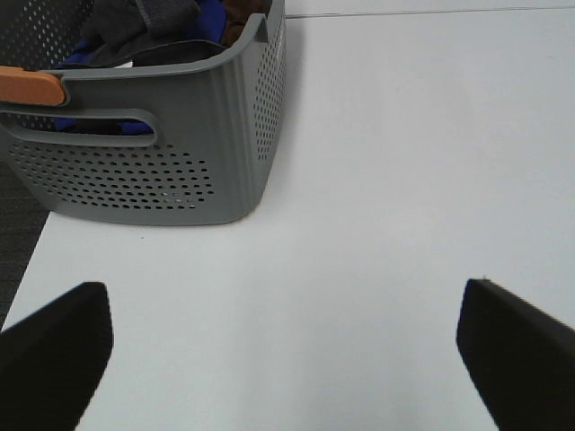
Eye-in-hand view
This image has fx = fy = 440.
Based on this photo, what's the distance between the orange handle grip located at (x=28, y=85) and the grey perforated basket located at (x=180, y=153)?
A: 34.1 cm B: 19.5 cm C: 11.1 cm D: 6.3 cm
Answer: C
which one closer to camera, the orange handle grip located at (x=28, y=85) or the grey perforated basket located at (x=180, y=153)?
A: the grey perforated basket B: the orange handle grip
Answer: B
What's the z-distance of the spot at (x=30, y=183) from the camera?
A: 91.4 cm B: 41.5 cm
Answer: B
